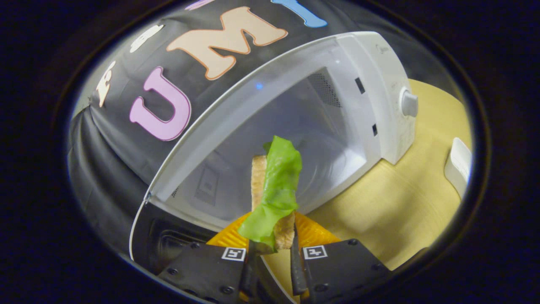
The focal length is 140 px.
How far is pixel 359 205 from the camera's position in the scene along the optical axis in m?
0.190

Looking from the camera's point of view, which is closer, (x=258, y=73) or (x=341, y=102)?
(x=258, y=73)

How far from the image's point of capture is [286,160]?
11.6cm

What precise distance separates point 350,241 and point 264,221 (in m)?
0.066

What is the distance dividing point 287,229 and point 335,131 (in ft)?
0.677

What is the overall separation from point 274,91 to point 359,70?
0.367ft

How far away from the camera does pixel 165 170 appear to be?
0.124m

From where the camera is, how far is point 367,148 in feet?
0.597

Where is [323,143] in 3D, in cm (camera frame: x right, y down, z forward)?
(11.4, -2.8, 27.5)

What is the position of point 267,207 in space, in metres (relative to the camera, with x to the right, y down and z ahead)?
(-0.002, 0.046, 0.096)

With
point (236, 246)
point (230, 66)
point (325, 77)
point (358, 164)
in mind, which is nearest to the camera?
point (236, 246)

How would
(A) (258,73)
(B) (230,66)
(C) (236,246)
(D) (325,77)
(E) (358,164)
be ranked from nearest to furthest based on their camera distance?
(C) (236,246) < (A) (258,73) < (D) (325,77) < (E) (358,164) < (B) (230,66)

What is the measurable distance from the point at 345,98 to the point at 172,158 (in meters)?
0.217

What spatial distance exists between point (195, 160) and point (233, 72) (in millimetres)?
466

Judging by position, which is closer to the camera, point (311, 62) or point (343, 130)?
point (311, 62)

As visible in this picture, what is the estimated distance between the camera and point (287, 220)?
0.332 feet

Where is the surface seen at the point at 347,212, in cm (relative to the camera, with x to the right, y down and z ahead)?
(13.9, 11.7, 19.5)

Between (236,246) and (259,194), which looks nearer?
(236,246)

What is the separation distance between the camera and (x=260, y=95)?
11.0 centimetres

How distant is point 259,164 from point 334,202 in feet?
0.599

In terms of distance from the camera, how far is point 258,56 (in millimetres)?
403

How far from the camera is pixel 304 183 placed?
239mm

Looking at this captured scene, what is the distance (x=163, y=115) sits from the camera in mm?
392
